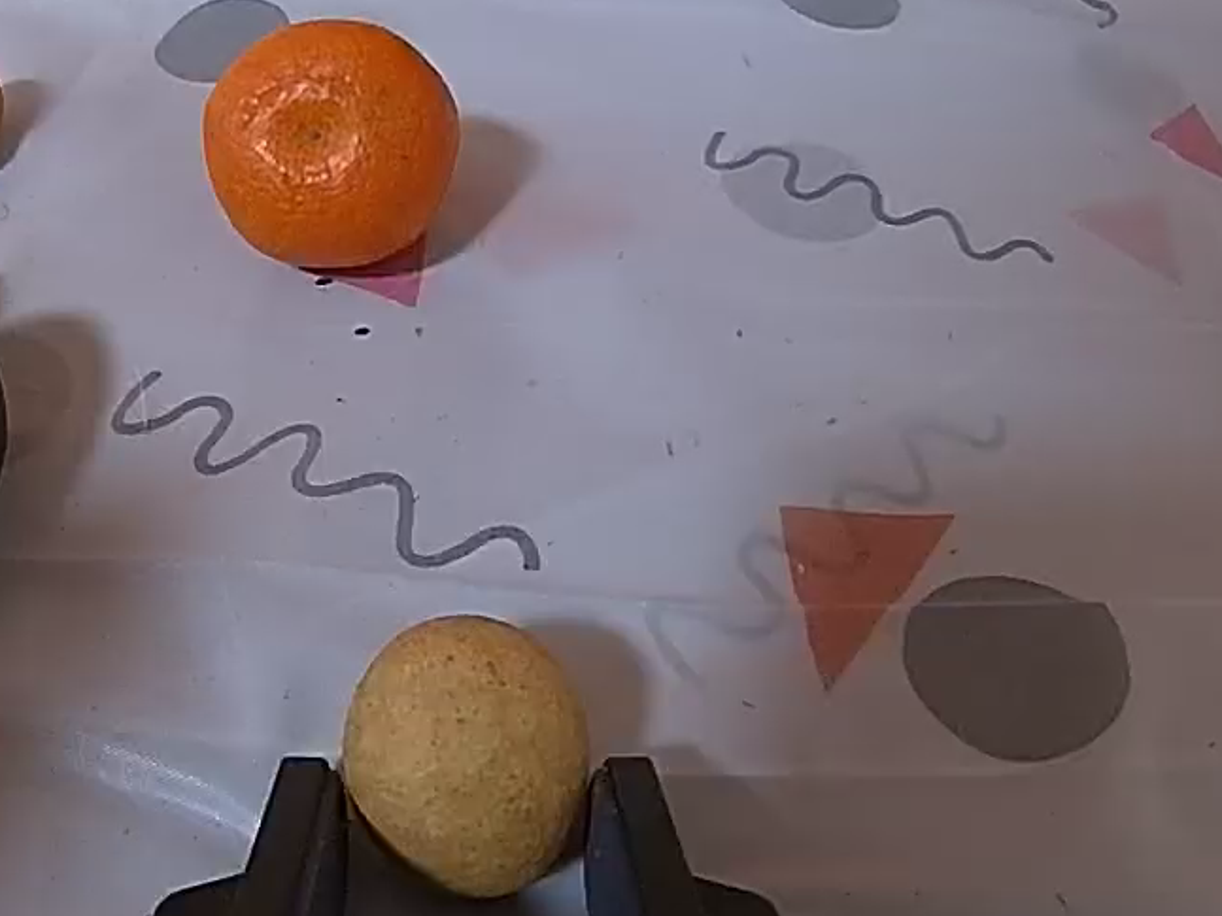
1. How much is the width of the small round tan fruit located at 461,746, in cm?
2.5 centimetres.
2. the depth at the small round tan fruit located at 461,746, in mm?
108 millimetres.
